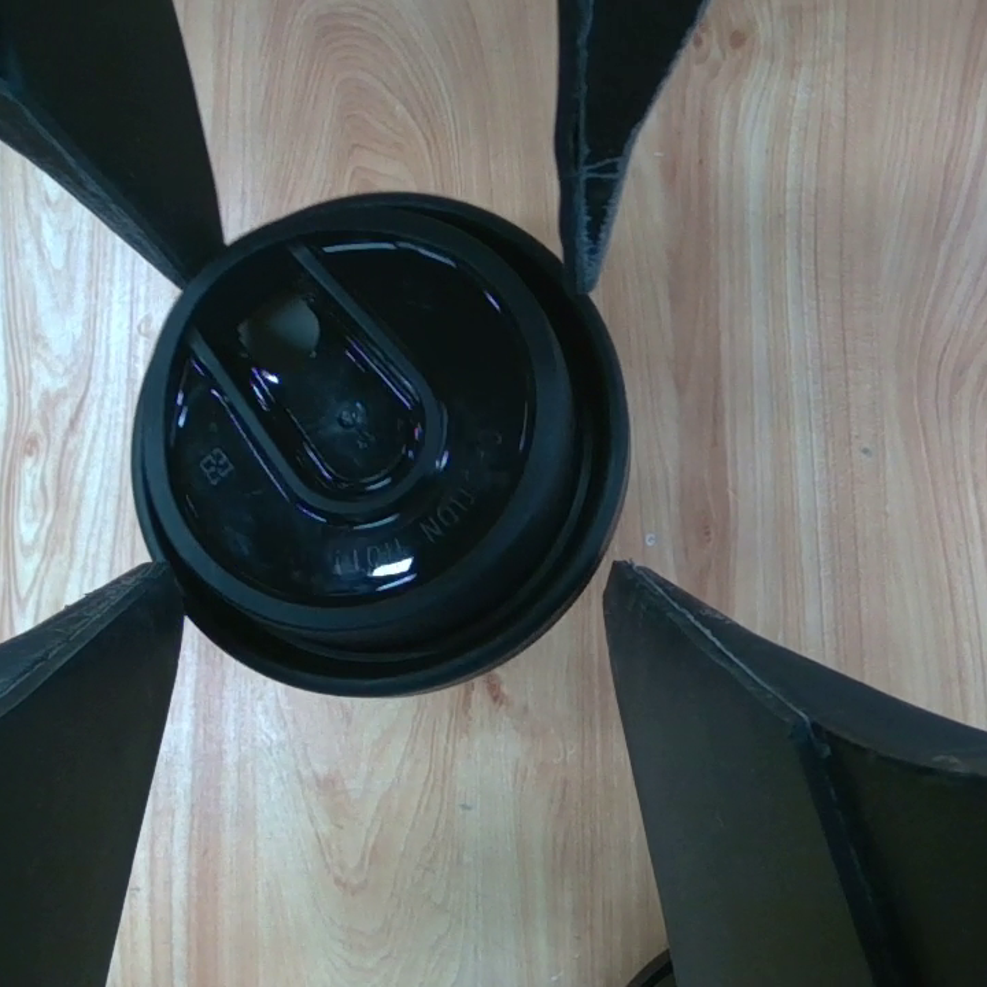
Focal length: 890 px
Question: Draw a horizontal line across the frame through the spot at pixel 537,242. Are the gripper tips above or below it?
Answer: below

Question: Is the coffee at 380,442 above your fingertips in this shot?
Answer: yes

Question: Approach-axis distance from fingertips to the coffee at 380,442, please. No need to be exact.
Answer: 1 cm

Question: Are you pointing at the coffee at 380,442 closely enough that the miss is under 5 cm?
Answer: yes

